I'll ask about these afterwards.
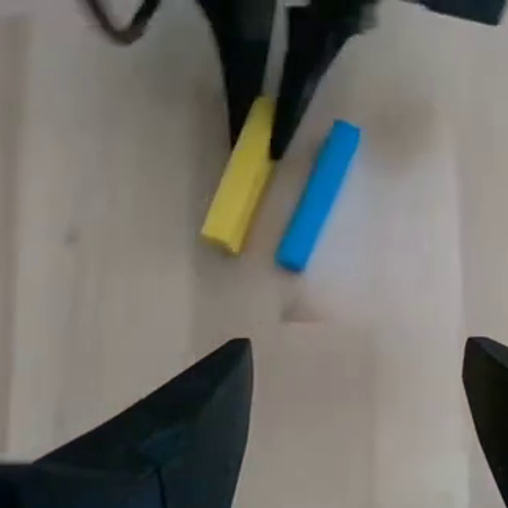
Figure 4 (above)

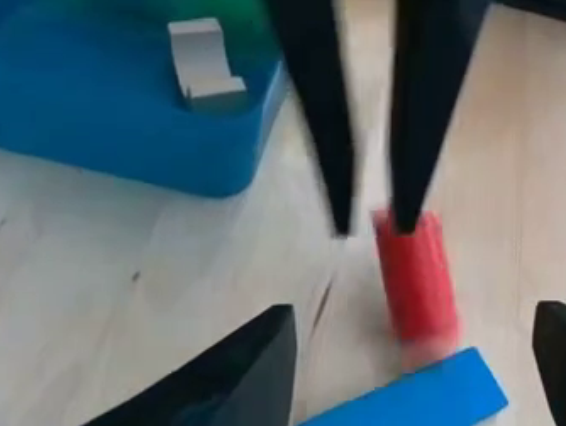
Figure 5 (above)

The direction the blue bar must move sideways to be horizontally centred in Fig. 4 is left.
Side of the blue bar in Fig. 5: right.
